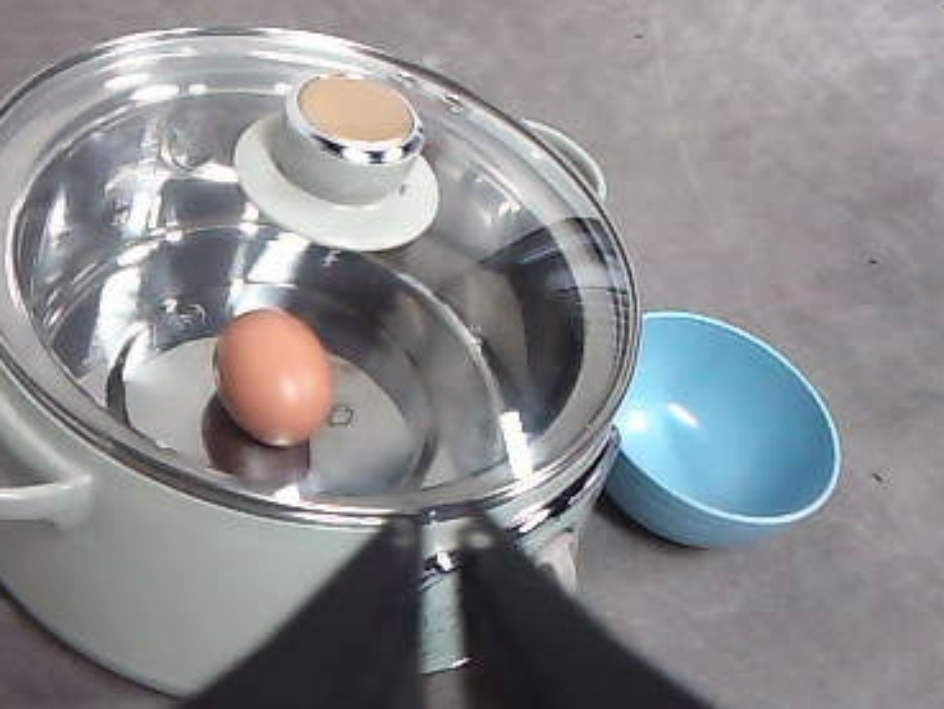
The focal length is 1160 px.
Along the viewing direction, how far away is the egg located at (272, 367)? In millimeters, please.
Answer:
It's about 424 millimeters away.
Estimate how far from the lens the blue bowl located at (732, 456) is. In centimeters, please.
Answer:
The depth is 55.2 centimeters.
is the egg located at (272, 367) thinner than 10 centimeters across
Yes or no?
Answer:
Yes
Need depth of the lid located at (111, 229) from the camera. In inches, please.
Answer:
I'd estimate 17.6 inches.
